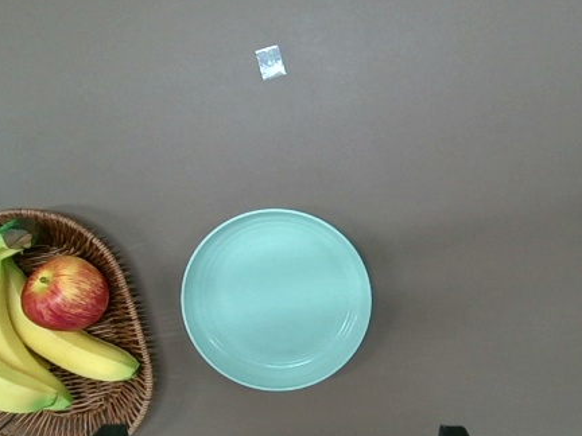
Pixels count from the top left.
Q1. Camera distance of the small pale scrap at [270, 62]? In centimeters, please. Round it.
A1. 53 centimeters

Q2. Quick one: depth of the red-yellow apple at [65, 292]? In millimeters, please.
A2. 496 millimeters

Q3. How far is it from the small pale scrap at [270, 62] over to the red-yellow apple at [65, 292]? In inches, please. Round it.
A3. 12 inches

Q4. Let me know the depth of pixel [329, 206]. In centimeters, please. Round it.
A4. 55 centimeters

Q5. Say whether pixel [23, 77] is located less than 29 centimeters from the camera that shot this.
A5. no

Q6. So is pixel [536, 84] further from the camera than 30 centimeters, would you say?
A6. yes

